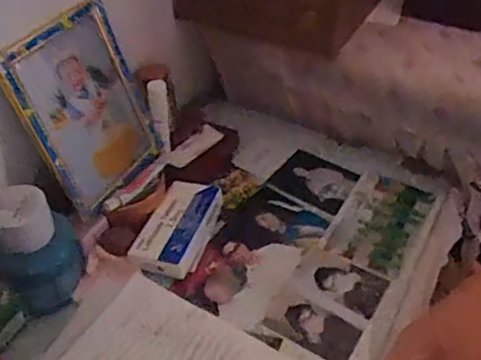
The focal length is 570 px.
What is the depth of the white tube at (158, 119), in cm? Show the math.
Opposite edges: (155, 79), (166, 152)
Actual size: about 8.8 cm
Size in the image = sqrt((166 - 155)^2 + (152 - 79)^2) = 74 px
Depth = focal length * actual size / size in the image = 570 * 8.8 / 74 = 67.8 cm
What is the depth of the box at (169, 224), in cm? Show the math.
Opposite edges: (211, 184), (155, 272)
Actual size: about 11.5 cm
Size in the image = sqrt((211 - 155)^2 + (272 - 184)^2) = 104 px
Depth = focal length * actual size / size in the image = 570 * 11.5 / 104 = 63.0 cm
